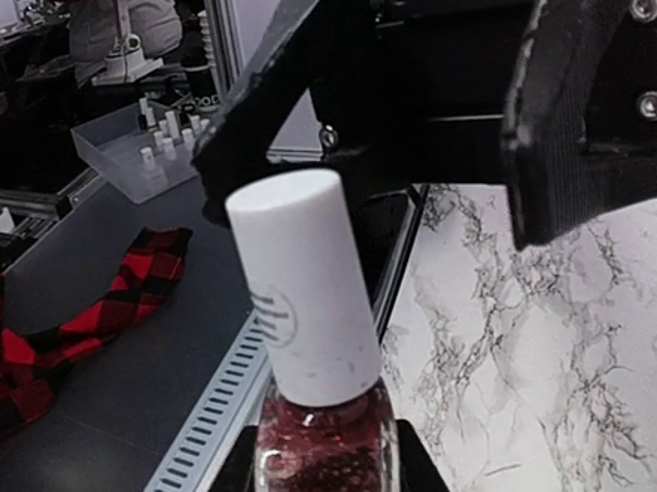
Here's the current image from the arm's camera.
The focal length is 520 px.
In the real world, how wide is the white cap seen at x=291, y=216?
1.5 centimeters.
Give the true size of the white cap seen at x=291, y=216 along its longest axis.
3.2 centimeters.
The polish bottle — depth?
6.5 centimeters.
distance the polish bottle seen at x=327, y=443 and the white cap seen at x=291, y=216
3.2 centimeters.
